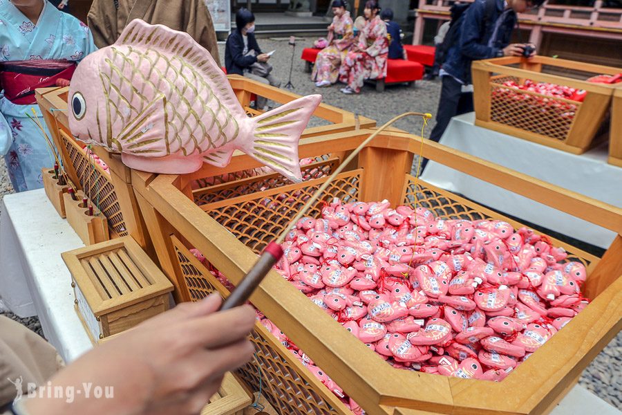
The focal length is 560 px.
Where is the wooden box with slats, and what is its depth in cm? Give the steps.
Pixel: (116, 286)
Opposite edges: (62, 254), (163, 311)
Apparent span = √((163 − 62)² + (311 − 254)²) = 116 px
Real span ≈ 25.2 cm
Distance from the camera = focal length × real span / apparent span = 560 × 25.2 / 116 = 121.7 cm
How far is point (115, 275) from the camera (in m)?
1.238
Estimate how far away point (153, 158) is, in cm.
121.2
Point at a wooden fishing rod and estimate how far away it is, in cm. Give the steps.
Pixel: (274, 245)
Opposite edges: (220, 309), (407, 112)
Apparent span = √((407 − 220)² + (309 − 112)²) = 272 px
Real span ≈ 33.7 cm
Distance from the camera = focal length × real span / apparent span = 560 × 33.7 / 272 = 69.4 cm
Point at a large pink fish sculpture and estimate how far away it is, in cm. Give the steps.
Pixel: (176, 106)
Opposite edges: (74, 77), (296, 144)
Apparent span = √((296 − 74)² + (144 − 77)²) = 232 px
Real span ≈ 49.9 cm
Distance from the camera = focal length × real span / apparent span = 560 × 49.9 / 232 = 120.4 cm
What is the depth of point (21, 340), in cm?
73.6
